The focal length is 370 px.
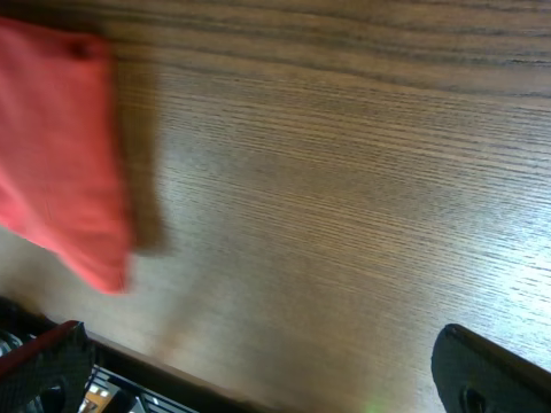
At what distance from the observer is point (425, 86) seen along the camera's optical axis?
0.15 metres

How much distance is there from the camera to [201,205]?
0.23 m

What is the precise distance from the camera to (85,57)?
192 millimetres

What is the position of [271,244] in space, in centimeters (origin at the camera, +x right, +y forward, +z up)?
(-0.3, 22.5, -2.3)

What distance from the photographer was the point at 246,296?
0.860ft

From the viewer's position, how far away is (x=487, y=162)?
154mm

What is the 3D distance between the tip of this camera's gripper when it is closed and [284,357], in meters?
0.21

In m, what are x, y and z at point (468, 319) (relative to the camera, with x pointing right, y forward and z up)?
(0.102, 0.200, -0.060)

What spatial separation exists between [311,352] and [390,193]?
5.75 inches

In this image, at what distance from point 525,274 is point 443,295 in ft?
0.13

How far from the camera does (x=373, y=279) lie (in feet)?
0.69

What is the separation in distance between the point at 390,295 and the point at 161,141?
15.8 cm

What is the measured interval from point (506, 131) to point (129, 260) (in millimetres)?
263

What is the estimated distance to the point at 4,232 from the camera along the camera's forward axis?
0.36 metres

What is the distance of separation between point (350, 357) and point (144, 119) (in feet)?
0.66

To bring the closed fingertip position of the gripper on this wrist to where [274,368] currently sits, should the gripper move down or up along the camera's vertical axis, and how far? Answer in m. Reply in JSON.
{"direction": "down", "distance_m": 0.096}

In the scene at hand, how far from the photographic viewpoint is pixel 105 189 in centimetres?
24.1

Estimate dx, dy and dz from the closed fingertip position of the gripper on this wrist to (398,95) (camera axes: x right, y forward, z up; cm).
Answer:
(5.4, 5.8, 8.0)

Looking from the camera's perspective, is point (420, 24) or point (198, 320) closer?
point (420, 24)

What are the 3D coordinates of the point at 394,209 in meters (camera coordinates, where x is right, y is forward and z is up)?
(0.057, 0.181, -0.001)

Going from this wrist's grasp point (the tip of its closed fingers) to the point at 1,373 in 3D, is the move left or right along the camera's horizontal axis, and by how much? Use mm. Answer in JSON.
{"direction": "left", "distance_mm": 44}

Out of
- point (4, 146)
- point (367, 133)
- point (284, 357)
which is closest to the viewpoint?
point (367, 133)

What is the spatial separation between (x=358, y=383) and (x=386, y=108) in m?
0.20

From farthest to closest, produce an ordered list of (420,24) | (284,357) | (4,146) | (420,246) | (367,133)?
(284,357), (4,146), (420,246), (367,133), (420,24)

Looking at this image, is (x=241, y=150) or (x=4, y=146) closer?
(x=241, y=150)

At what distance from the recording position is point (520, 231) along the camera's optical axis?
0.16m
